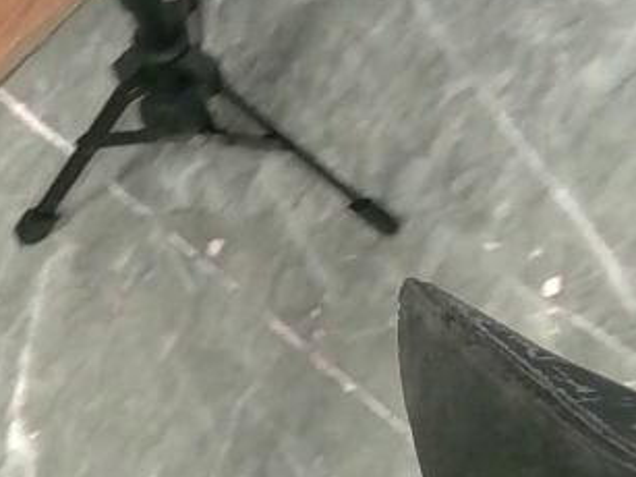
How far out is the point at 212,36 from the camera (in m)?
0.439

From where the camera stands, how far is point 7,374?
391 millimetres

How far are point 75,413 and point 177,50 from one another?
0.165 metres

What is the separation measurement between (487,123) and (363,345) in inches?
4.52

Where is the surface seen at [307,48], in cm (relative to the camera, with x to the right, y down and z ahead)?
(-0.6, -9.2, 43.3)

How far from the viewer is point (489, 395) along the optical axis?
4.39 inches

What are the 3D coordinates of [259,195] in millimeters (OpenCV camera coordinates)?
(-28, -20, 410)

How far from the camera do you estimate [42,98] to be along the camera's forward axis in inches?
17.13

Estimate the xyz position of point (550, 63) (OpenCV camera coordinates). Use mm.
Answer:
(102, -80, 421)

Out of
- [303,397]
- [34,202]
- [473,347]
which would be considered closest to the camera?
[473,347]

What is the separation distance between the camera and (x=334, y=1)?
44.0 centimetres

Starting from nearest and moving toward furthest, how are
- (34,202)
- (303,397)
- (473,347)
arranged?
1. (473,347)
2. (303,397)
3. (34,202)

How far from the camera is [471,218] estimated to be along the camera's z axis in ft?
1.313

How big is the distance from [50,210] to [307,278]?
0.120 meters

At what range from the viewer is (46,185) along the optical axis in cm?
42.0

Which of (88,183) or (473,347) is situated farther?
(88,183)

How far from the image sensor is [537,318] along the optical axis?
0.385 meters

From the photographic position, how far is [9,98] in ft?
1.435

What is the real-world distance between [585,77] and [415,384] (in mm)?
307

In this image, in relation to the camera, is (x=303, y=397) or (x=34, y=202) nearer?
(x=303, y=397)

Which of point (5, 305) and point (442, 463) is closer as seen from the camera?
point (442, 463)

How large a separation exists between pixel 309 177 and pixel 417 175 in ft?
0.156

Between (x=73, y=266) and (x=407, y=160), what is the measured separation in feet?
0.523
